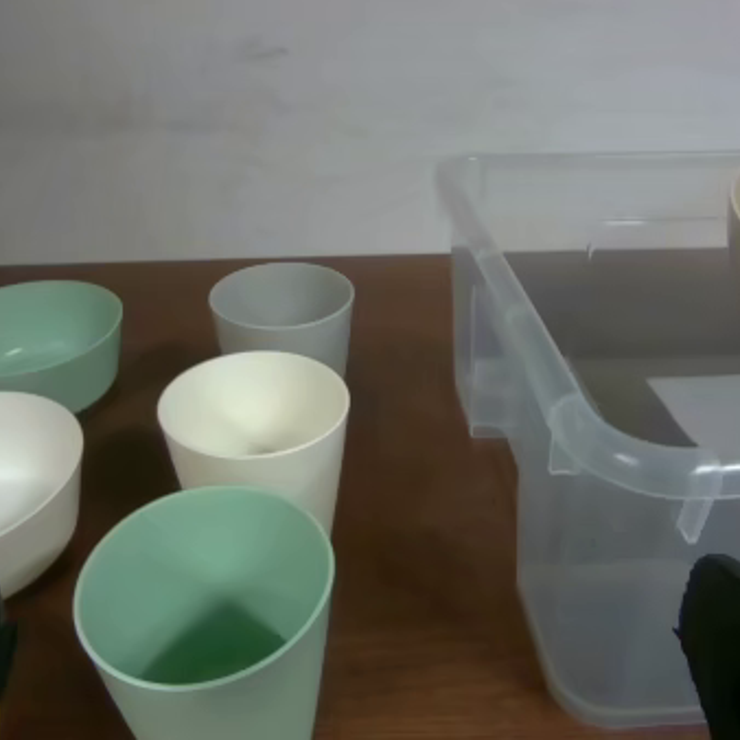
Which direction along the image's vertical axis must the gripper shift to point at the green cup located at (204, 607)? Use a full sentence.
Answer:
Shift down, then it points at the green cup located at (204, 607).
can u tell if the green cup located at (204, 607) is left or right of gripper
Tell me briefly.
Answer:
Left, no doubt.
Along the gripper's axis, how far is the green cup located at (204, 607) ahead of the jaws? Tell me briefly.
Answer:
About 124 mm, forward only.
